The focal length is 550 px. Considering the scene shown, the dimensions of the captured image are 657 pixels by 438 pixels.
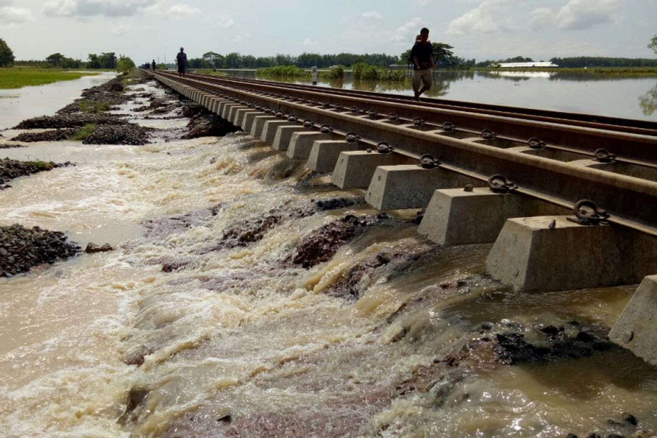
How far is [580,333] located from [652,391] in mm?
553

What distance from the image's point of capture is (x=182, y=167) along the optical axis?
13391mm

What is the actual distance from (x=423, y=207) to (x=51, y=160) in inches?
511

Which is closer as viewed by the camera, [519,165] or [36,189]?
[519,165]

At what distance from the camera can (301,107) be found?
1198 centimetres

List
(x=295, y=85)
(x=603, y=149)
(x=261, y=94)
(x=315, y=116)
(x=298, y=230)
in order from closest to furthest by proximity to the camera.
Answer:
(x=603, y=149) < (x=298, y=230) < (x=315, y=116) < (x=261, y=94) < (x=295, y=85)

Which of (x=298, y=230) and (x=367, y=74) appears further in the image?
(x=367, y=74)

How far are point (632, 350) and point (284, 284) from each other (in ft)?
11.3

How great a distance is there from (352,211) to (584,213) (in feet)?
10.3

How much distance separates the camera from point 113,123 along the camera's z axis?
24078mm

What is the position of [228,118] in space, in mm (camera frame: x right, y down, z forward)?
(-2930, -2946, 16250)

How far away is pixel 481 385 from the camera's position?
298 cm

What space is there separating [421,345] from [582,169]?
1.86 meters

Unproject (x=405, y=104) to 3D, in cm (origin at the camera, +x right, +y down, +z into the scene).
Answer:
(144, -214, 1041)

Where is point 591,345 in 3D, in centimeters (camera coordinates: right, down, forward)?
(152, 73, 320)

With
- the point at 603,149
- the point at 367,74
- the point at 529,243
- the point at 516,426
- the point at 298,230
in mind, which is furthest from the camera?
the point at 367,74

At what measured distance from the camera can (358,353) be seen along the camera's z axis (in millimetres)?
3910

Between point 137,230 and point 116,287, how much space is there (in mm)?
2591

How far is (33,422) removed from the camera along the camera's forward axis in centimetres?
402

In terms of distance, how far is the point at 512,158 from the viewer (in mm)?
4957

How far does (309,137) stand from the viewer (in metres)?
9.45

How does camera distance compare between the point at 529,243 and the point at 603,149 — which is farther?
the point at 603,149

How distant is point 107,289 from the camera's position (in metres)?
6.55
